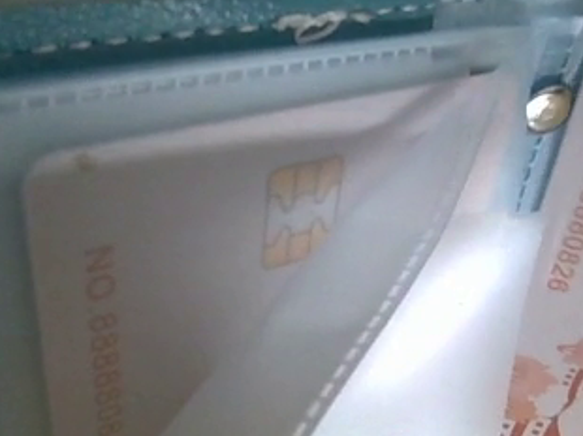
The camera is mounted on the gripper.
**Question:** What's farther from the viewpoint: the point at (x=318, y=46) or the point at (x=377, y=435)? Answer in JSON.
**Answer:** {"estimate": "point at (x=377, y=435)"}

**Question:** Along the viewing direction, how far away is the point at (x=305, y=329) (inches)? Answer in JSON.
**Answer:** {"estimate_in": 3.3}

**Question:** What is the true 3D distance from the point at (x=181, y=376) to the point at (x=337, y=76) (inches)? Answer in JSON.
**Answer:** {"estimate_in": 1.3}

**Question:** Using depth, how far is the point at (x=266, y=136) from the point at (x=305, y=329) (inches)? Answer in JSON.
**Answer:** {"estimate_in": 1.0}

